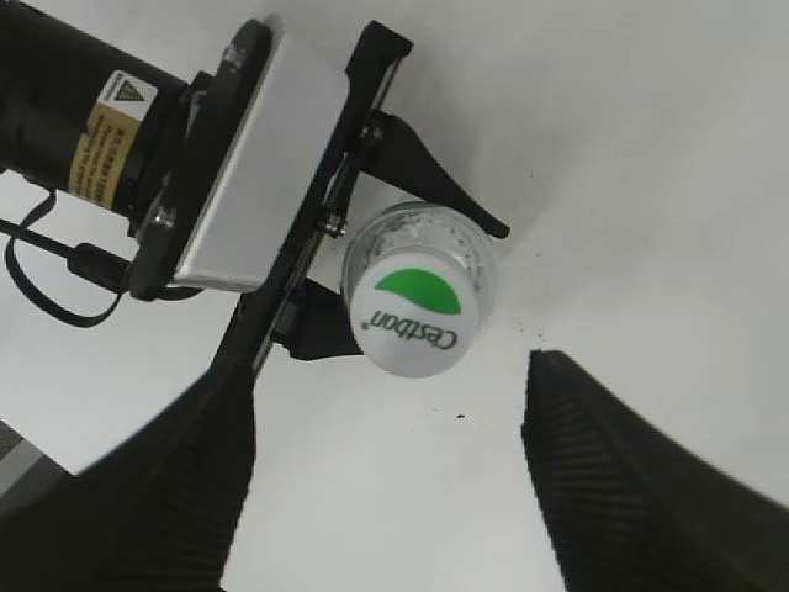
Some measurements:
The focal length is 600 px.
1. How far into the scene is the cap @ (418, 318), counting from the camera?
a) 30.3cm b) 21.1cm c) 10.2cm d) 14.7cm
d)
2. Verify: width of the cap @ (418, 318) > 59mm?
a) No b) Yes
a)
